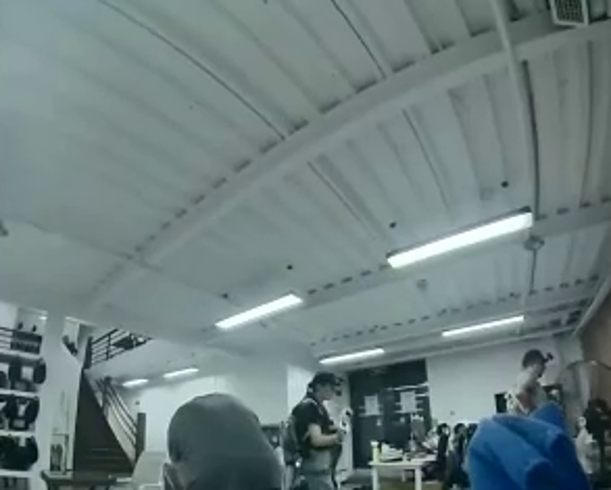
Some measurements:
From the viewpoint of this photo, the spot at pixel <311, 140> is one hundred ninety-nine centimetres away.
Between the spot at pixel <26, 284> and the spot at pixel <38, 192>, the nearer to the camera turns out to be the spot at pixel <38, 192>.
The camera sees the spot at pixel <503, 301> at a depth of four hundred thirty-four centimetres.
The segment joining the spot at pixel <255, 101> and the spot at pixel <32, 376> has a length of three hundred fourteen centimetres.
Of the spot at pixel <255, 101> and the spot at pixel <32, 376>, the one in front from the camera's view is the spot at pixel <255, 101>.
